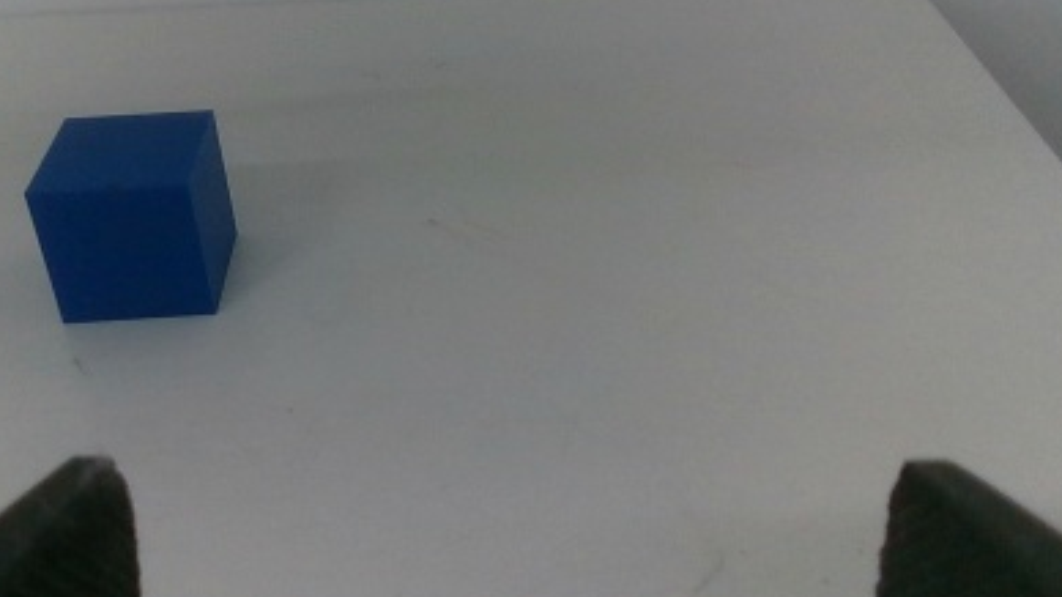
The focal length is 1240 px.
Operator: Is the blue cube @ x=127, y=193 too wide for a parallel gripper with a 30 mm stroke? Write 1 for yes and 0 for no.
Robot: 1
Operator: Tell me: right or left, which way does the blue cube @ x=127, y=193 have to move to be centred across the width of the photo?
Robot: right
